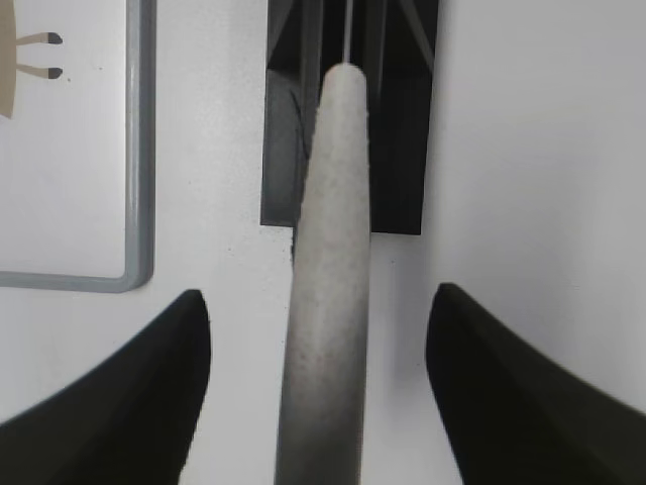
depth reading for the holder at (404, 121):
0.23 m
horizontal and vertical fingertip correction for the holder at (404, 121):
0.04 m to the right, then 0.02 m up
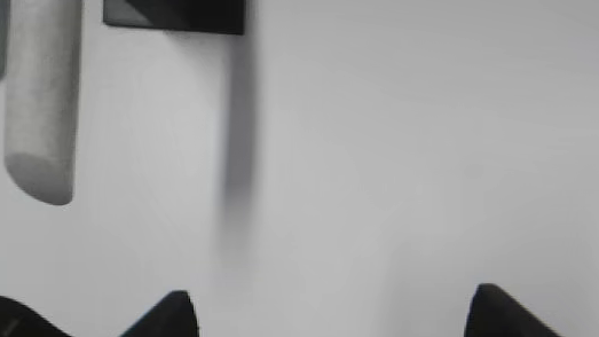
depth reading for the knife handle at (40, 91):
0.17 m
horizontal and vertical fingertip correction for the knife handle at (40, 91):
0.09 m to the left, then 0.04 m up
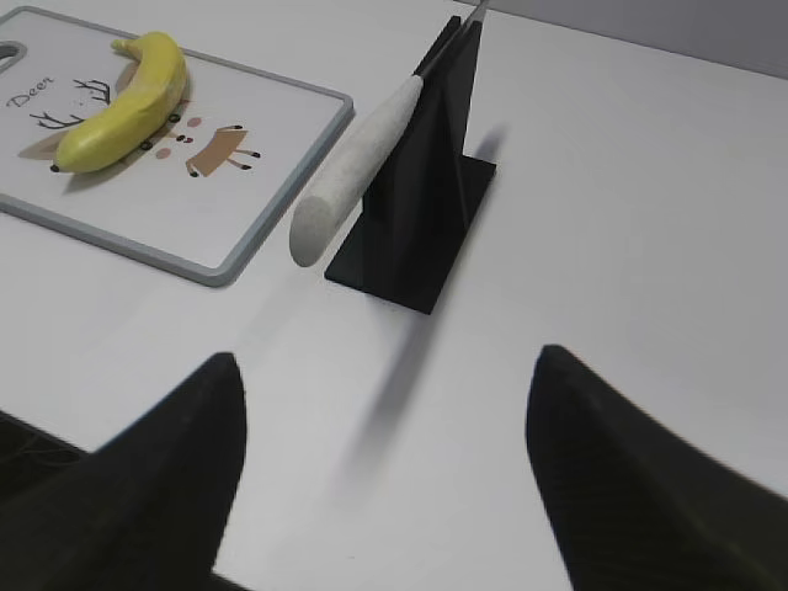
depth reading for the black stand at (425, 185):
0.38 m
